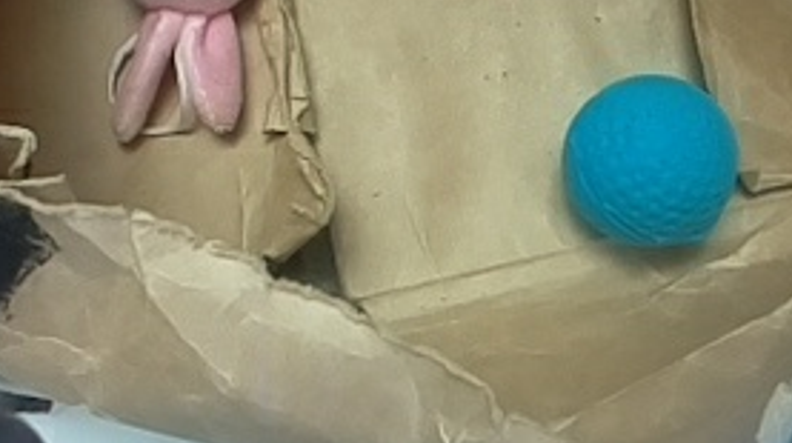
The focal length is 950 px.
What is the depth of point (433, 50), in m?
0.25
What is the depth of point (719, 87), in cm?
23.7
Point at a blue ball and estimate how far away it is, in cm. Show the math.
Location: (650, 147)
Edges: (564, 160), (736, 160)
Span in the image = 736 - 564 = 172 px
Actual span ≈ 3.9 cm
Depth = focal length * actual span / span in the image = 950 * 3.9 / 172 = 21.5 cm
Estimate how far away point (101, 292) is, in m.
0.12
